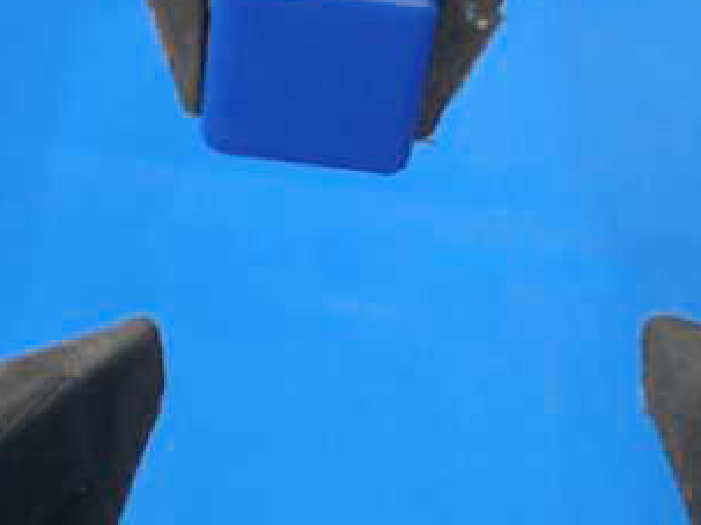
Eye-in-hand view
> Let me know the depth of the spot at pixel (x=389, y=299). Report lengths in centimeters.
Approximately 54.4 cm.
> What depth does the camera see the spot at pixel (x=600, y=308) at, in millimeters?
556 mm from the camera.
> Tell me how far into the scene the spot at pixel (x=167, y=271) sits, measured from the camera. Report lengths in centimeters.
It's about 53.5 cm away.
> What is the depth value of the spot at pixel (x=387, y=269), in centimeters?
55.6 cm from the camera.
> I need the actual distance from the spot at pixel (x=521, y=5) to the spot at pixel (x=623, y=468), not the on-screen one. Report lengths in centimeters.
About 27.1 cm apart.
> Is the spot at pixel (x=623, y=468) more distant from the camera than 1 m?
no
